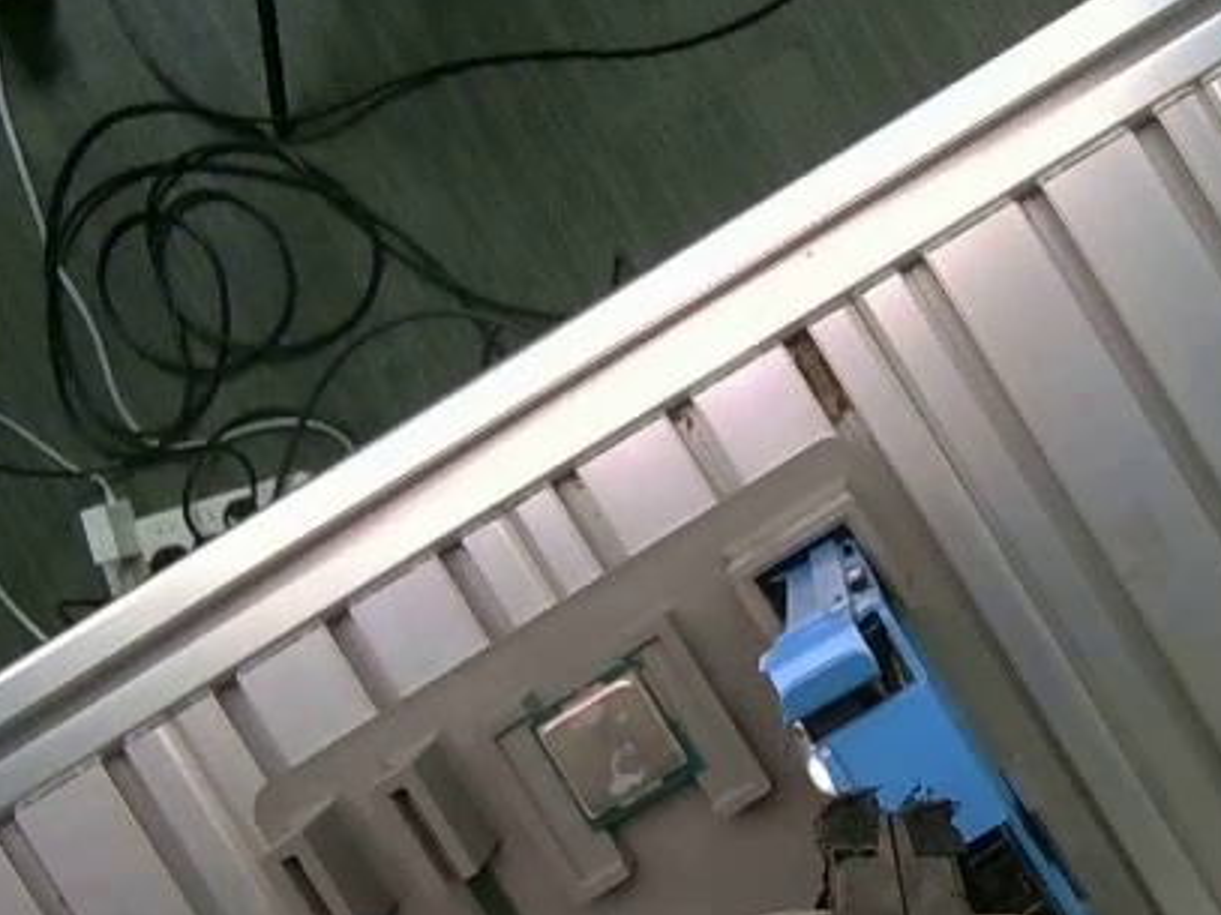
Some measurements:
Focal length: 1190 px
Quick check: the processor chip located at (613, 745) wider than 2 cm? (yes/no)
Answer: Yes
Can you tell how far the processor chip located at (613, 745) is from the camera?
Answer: Around 33 cm
